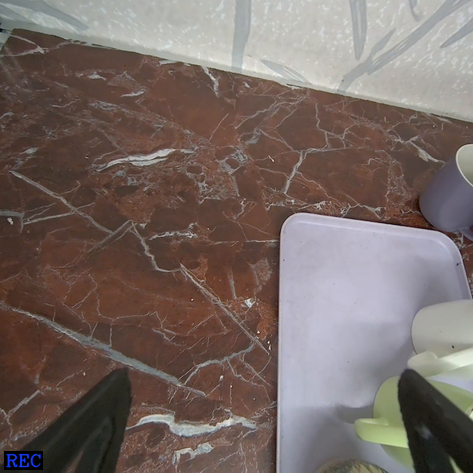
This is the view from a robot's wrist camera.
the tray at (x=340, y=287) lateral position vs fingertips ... 0.098 meters right
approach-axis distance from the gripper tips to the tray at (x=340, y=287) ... 0.216 meters
